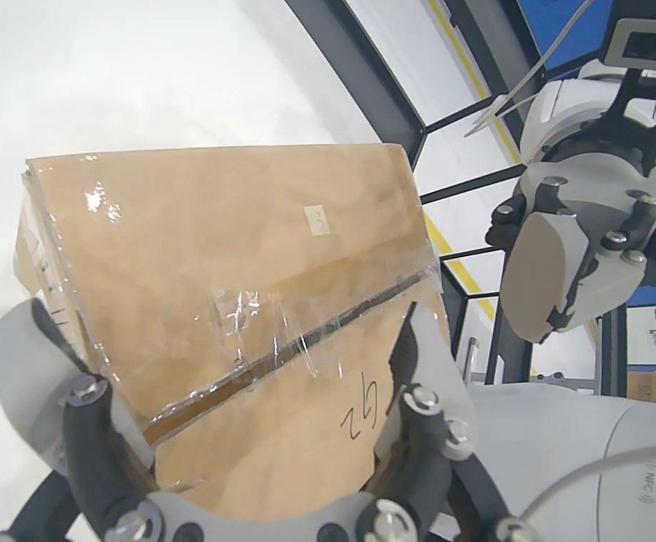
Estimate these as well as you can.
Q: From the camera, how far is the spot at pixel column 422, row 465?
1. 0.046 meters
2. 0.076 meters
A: 2.
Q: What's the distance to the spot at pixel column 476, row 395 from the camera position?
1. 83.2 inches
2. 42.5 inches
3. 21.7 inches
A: 3.
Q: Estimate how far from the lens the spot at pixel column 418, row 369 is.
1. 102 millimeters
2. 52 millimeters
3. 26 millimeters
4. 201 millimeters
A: 1.
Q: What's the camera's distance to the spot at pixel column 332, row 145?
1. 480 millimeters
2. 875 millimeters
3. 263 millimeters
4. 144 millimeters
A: 3.
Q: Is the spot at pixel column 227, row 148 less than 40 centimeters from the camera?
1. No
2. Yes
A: 2.
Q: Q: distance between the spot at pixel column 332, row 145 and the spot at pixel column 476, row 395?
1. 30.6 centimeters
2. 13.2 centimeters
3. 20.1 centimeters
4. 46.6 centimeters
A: 4.
